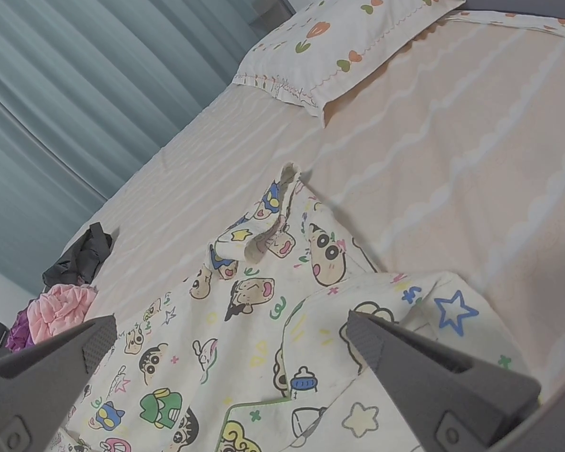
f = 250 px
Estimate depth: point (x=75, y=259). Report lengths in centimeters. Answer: 53 cm
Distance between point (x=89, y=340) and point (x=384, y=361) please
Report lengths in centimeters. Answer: 10 cm
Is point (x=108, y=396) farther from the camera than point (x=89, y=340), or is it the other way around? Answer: Point (x=108, y=396)
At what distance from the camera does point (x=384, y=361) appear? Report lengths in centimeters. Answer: 8 cm
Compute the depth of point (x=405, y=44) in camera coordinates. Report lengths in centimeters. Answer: 35 cm
